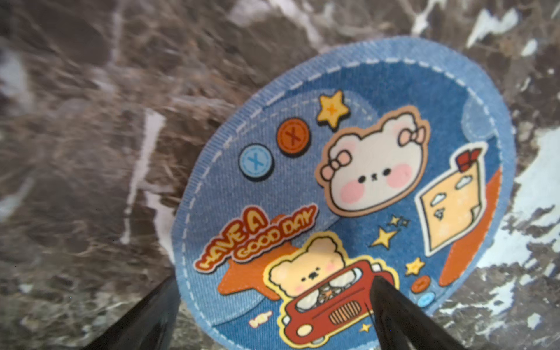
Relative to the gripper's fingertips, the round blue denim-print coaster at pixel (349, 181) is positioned one inch right, two inches up and zero inches forward.
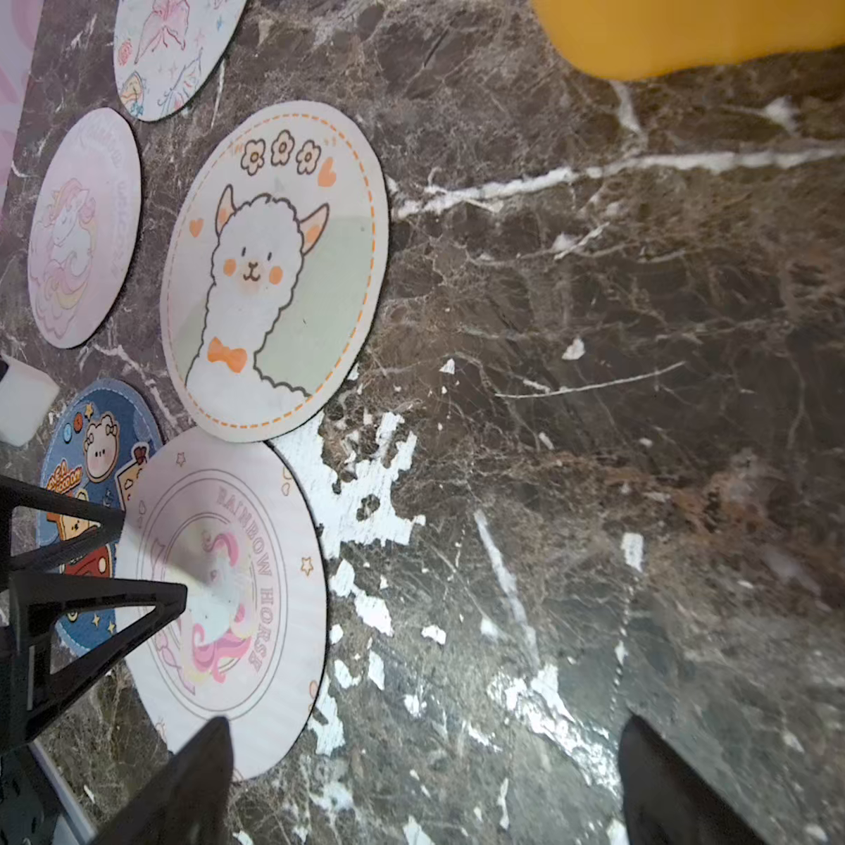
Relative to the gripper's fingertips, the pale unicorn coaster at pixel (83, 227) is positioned eleven inches left, two inches up and thirteen inches forward.
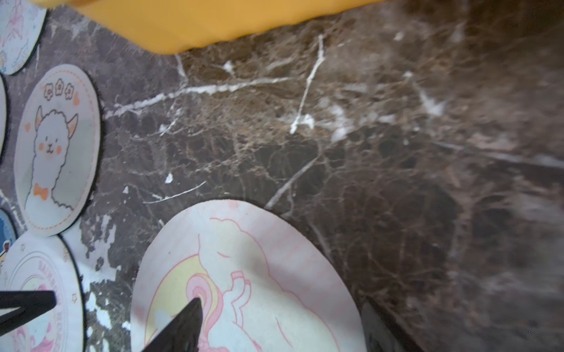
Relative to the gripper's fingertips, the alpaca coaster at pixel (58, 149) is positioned ten inches left, one inch up and six inches forward.
